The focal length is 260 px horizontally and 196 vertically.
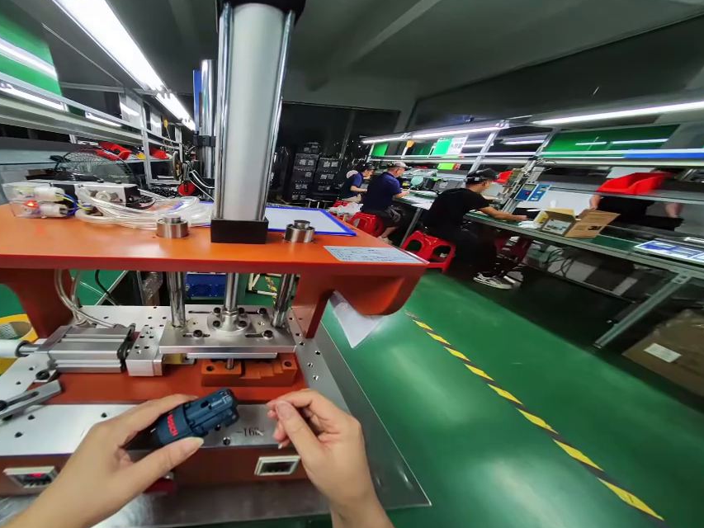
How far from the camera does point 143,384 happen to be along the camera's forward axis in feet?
0.858

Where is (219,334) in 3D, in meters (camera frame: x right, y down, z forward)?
(-0.142, 0.108, 0.271)

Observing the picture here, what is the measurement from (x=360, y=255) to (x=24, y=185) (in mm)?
329

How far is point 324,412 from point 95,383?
0.271 m

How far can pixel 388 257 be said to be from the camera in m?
0.247

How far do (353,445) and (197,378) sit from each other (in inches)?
7.69

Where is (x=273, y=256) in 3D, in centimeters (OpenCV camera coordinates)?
(-7.3, -1.0, 25.1)

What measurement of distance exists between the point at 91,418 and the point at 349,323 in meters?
0.331

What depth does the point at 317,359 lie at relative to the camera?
41.8cm

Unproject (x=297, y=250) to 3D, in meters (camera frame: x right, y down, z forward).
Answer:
(-0.050, -0.017, 0.257)

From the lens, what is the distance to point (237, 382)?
0.983 feet

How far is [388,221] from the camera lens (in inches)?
139.90

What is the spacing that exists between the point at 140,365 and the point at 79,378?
3.39 inches

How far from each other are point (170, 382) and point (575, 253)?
4.163 meters

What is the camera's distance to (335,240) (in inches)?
10.93

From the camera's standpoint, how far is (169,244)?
199 mm

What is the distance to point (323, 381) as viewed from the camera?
0.377 meters

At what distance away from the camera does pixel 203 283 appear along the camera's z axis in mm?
1376
